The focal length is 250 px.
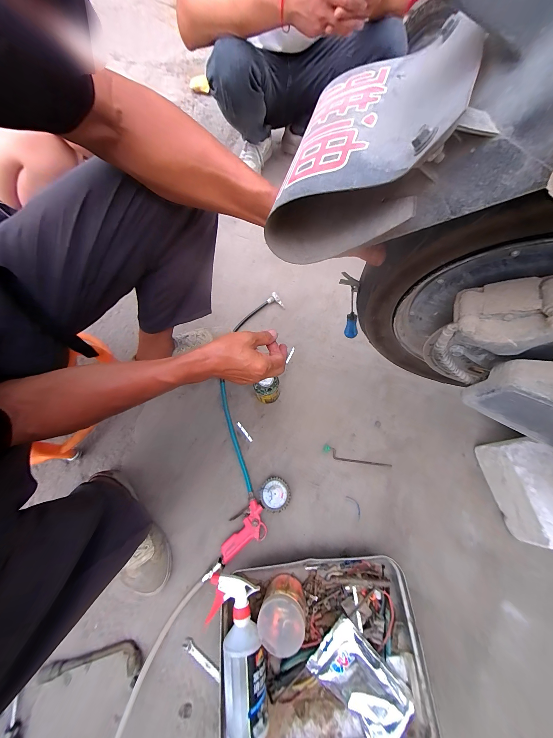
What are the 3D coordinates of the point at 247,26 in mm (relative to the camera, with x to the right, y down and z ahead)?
(-67, -794, 578)

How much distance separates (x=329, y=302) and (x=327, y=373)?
9.66 inches

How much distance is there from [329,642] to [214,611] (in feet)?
0.711

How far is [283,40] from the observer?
0.723m

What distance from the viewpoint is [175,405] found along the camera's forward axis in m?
0.673

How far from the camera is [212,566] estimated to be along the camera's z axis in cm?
52.3

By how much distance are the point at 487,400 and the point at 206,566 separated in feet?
1.953

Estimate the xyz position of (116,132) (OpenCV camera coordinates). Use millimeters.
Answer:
(-177, -262, 275)

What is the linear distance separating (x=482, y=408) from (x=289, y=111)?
1227 millimetres

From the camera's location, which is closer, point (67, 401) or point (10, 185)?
point (67, 401)

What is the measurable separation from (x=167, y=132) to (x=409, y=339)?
1.425ft

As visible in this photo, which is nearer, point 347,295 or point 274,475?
point 274,475

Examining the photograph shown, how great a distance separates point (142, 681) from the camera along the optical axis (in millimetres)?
469

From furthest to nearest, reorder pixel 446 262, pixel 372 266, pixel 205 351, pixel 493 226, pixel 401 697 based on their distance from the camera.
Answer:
pixel 401 697 → pixel 205 351 → pixel 372 266 → pixel 446 262 → pixel 493 226

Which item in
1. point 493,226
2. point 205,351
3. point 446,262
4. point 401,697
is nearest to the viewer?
point 493,226

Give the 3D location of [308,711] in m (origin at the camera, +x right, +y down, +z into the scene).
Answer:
(0.057, 0.611, 0.443)

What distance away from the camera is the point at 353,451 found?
0.623 m

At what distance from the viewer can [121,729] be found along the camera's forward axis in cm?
43.7

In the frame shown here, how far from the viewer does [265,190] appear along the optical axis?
303mm

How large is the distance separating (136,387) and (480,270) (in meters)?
0.449

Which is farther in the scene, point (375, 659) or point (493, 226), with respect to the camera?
point (375, 659)

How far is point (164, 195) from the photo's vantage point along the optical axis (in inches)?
13.05

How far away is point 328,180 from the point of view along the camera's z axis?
0.608 ft
